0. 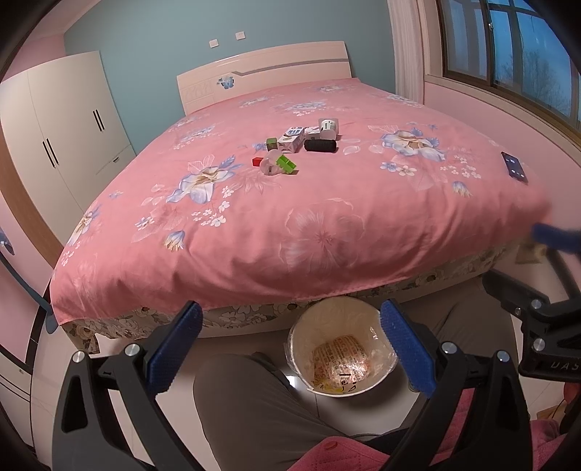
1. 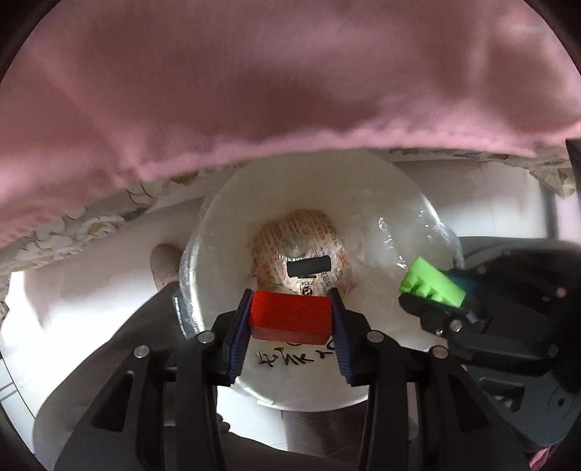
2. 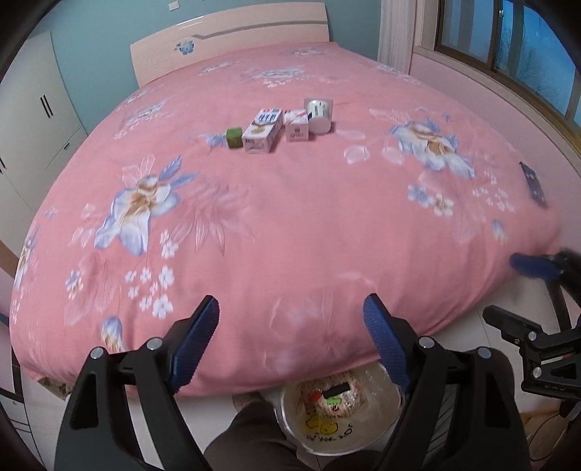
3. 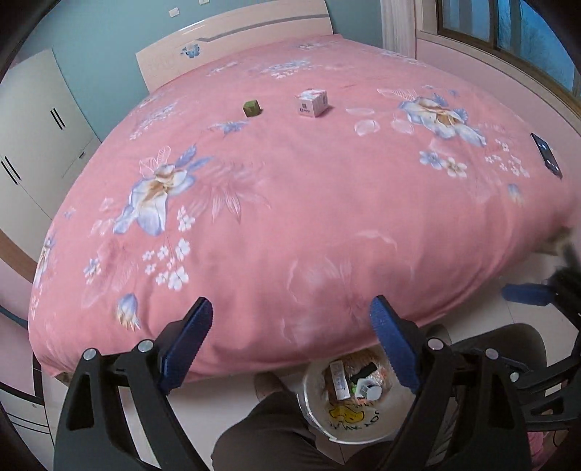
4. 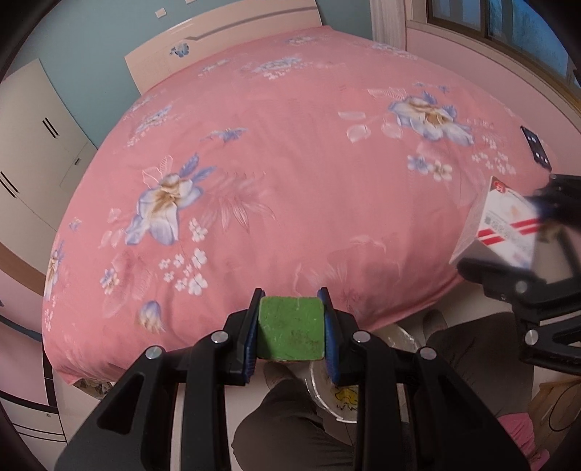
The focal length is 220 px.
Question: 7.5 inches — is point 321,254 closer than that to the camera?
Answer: nope

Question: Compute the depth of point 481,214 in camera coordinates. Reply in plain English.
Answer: Roughly 3.6 inches.

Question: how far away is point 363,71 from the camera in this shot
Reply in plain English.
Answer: Roughly 21.4 inches.

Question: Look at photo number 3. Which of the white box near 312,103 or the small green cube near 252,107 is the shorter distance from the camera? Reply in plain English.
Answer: The white box, by the look of it.

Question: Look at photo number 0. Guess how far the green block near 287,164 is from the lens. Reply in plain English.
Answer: It's roughly 18.8 inches from the lens.

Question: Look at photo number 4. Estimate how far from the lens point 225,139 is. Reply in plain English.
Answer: Close to 17.6 inches.

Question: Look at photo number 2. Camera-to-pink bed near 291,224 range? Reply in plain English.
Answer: 11.0 inches or so.

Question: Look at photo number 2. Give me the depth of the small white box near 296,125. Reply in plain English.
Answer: Maybe 14.7 inches.

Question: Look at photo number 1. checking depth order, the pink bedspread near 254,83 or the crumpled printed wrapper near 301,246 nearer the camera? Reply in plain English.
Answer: It's the pink bedspread.

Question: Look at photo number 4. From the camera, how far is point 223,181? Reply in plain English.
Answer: Roughly 14.6 inches.

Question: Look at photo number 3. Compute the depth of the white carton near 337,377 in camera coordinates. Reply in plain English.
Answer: Estimated at 20.9 inches.

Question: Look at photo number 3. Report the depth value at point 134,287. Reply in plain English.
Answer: 9.6 inches from the camera.

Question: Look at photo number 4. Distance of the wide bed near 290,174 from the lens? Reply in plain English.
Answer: 13.7 inches or so.

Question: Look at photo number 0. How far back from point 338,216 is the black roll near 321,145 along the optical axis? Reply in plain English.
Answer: Roughly 6.9 inches.

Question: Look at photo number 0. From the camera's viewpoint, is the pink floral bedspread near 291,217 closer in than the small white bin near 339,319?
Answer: yep

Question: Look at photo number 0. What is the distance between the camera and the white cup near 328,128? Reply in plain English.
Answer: Somewhere near 23.1 inches.

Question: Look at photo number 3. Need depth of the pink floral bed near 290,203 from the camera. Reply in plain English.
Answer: The depth is 10.5 inches.

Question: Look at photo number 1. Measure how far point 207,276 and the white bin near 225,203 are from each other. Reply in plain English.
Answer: I'd say 2.5 inches.

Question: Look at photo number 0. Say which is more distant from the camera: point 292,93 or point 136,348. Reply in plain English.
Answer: Point 292,93 is the more distant one.

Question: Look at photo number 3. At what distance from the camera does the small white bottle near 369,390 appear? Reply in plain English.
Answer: Approximately 19.2 inches.

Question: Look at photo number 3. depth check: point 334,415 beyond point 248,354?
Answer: yep

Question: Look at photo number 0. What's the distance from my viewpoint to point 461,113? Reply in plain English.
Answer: That's 47.0 inches.

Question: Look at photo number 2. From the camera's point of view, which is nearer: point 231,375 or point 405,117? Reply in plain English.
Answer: Point 231,375, by the look of it.

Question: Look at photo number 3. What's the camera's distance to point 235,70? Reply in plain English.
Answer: It's 35.3 inches away.

